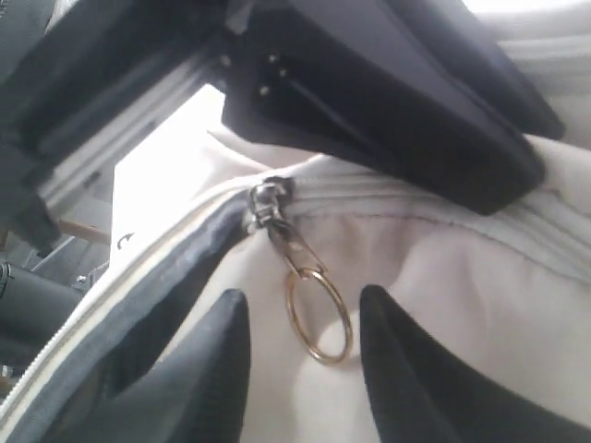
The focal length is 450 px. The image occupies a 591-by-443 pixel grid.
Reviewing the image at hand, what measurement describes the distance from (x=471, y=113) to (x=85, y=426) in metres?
0.090

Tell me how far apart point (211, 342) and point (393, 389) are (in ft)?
0.117

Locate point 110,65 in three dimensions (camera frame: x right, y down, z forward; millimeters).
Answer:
(-33, -25, 83)

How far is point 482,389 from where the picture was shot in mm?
71

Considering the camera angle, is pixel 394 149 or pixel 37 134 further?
pixel 394 149

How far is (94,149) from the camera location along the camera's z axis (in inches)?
3.43

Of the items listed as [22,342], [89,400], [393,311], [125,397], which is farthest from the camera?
[22,342]

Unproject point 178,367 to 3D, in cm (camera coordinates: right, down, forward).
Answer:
(-2.1, 2.9, 8.2)

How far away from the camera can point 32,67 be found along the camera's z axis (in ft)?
0.249

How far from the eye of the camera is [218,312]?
4.04 inches

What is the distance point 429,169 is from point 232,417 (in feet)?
0.232

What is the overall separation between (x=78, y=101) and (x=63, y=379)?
11.2cm

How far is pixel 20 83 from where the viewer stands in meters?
0.075

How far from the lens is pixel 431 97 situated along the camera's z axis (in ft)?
0.316

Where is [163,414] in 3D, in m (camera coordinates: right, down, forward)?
(-0.019, 0.031, 0.067)

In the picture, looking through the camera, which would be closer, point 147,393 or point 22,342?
point 147,393

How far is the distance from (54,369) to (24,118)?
0.111 m

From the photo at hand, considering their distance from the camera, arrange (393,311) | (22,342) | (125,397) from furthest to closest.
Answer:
(22,342), (393,311), (125,397)

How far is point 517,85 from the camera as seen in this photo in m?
0.104

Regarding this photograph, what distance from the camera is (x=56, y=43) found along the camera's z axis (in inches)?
3.06

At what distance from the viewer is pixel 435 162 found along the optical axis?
10.6 cm

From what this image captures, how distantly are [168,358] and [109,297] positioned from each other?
0.273ft

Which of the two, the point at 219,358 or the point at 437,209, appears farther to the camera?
the point at 437,209
